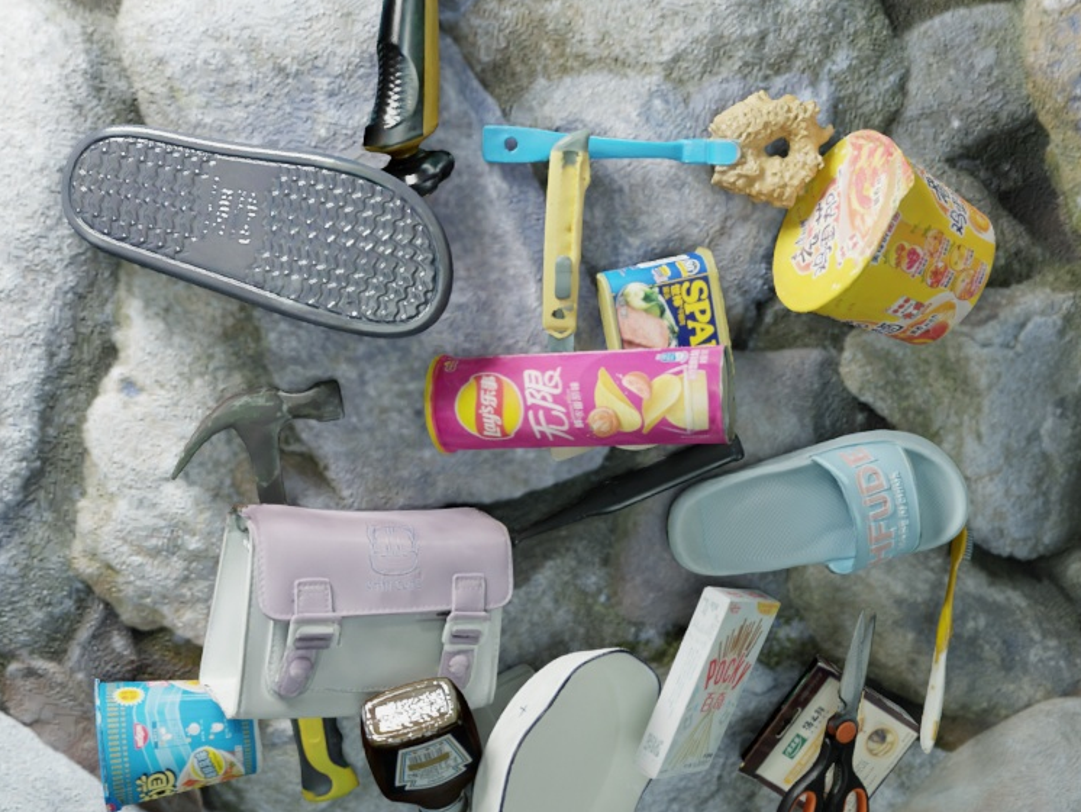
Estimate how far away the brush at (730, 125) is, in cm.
95.5
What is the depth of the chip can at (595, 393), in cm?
93.4
